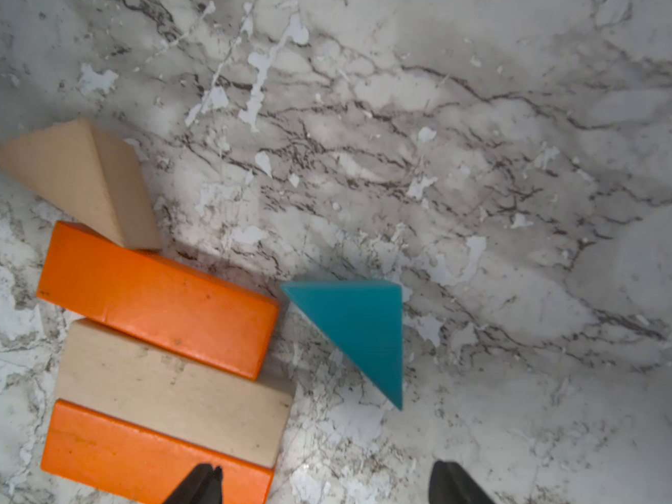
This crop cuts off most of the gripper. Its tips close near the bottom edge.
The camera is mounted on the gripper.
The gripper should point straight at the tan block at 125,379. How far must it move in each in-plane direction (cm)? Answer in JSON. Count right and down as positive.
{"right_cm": -7.4, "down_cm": -0.1}
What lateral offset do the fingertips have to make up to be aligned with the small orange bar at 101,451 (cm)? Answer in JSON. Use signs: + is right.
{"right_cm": -8.5}
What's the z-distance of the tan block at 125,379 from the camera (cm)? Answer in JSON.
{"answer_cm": 13.1}
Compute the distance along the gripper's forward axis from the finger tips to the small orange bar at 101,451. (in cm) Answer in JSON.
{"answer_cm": 3.0}
